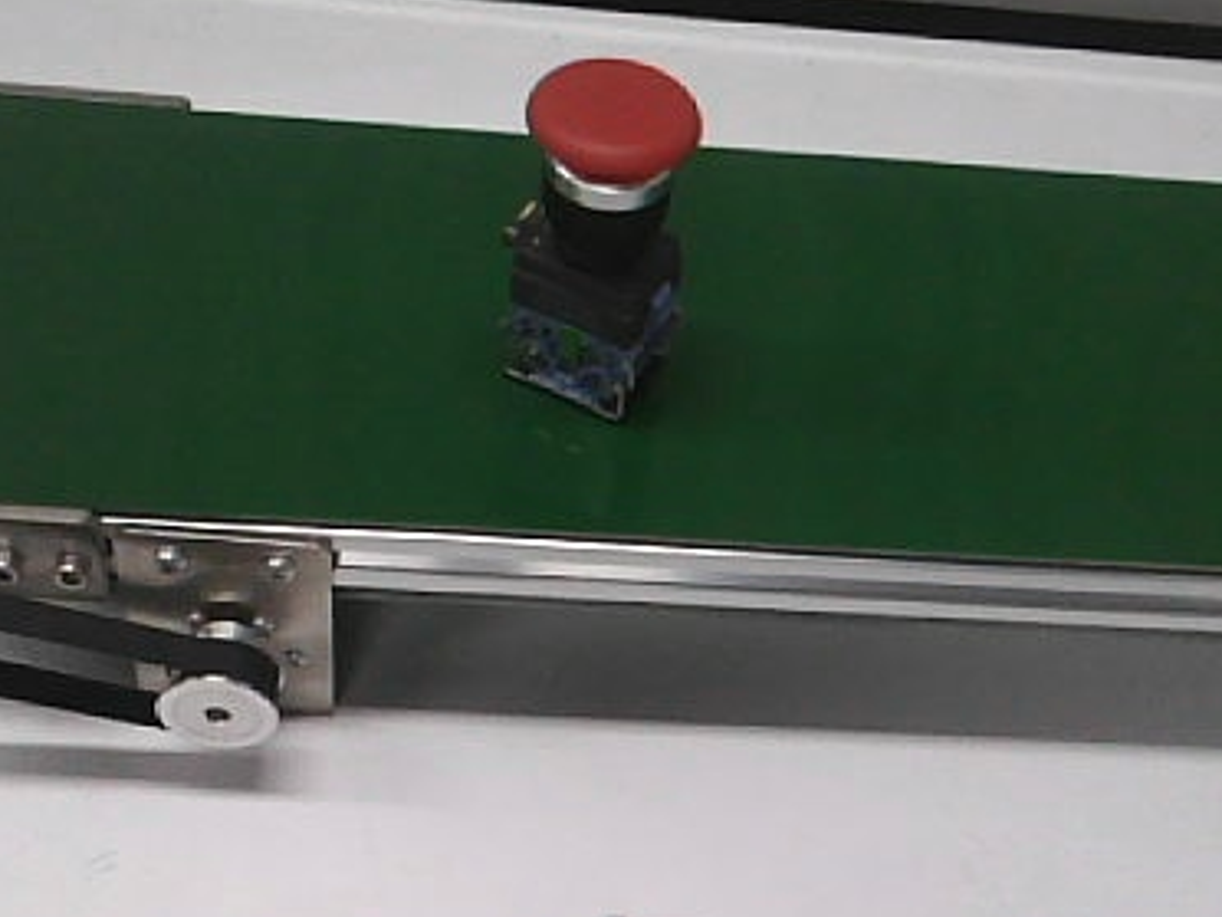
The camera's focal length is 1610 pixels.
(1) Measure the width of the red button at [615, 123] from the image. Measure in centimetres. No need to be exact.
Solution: 4 cm
